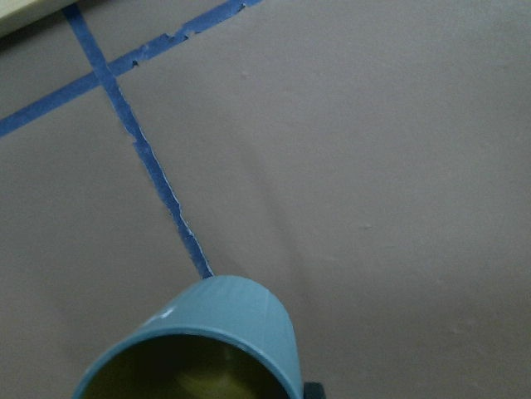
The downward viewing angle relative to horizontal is 86 deg.
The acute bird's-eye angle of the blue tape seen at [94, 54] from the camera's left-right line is 63 deg.
